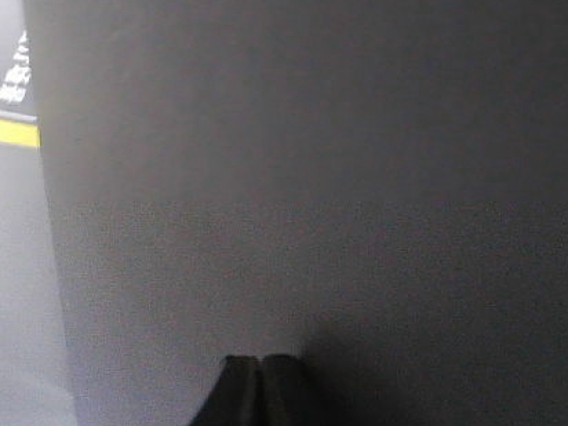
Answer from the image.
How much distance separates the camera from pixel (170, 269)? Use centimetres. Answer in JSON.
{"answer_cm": 32}

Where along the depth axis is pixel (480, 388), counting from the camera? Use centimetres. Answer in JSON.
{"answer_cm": 12}

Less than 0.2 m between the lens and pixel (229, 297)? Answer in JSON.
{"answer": false}

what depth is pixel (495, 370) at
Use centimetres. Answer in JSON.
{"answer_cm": 12}

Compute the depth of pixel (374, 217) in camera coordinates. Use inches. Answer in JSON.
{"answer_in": 5}

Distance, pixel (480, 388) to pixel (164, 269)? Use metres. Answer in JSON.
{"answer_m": 0.23}

